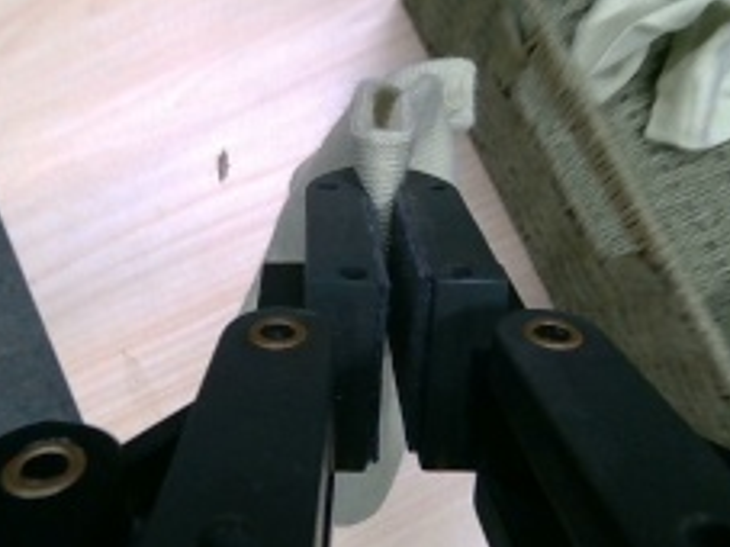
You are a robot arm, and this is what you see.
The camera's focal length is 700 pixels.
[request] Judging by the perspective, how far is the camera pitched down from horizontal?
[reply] 83 deg
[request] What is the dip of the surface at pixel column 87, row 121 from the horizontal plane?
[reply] 0 deg
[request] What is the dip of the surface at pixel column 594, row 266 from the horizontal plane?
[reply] 89 deg
